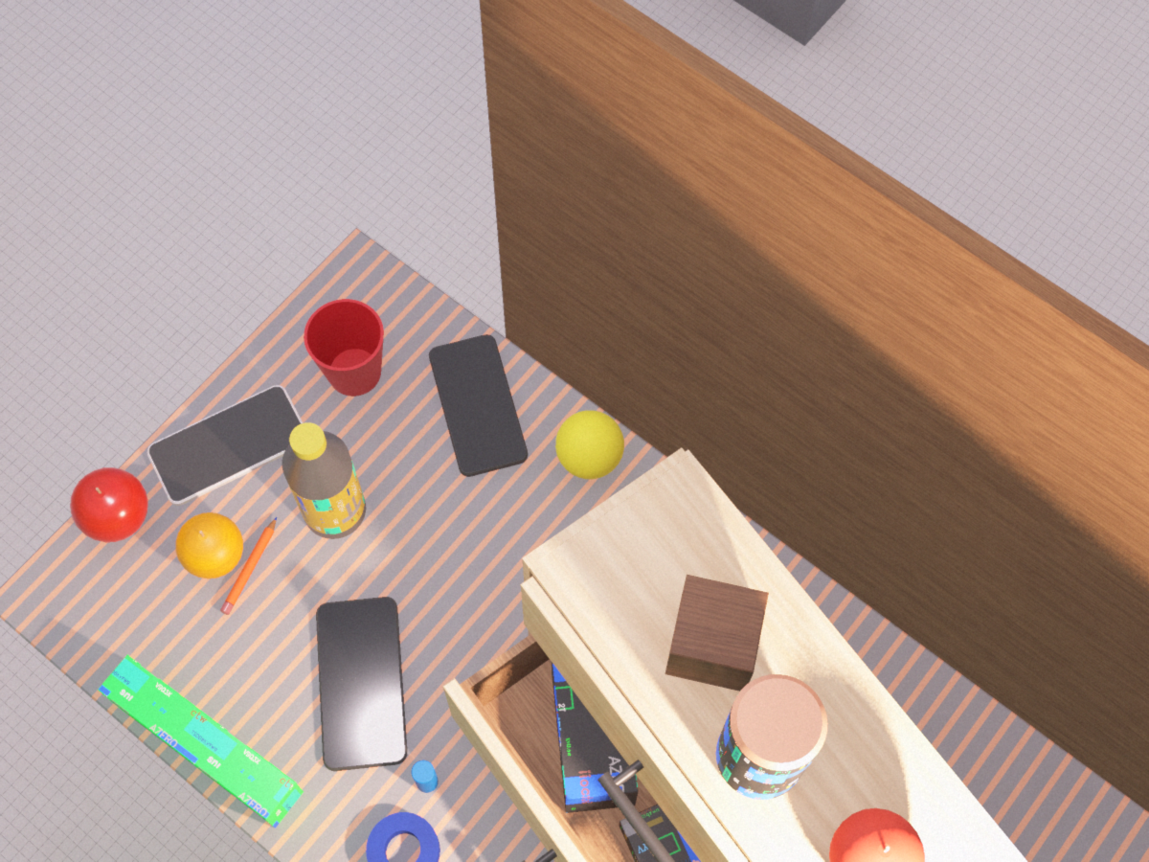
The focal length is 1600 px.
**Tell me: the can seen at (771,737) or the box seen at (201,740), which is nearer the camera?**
the can

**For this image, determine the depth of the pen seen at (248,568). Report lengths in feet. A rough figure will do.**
5 ft

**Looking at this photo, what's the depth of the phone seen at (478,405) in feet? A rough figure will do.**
5 ft

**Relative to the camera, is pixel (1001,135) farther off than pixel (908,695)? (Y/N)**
Y

